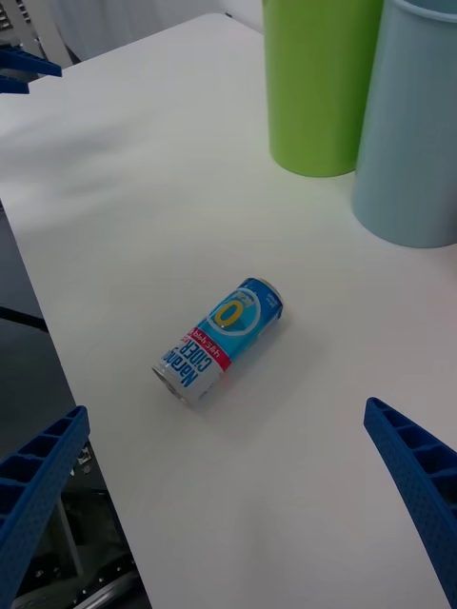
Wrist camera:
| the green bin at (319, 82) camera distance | 16.0 inches |
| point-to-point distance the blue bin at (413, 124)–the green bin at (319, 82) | 5.3 inches |
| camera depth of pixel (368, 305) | 15.4 inches |
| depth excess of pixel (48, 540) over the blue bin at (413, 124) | 6.9 inches |
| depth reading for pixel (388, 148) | 14.0 inches |
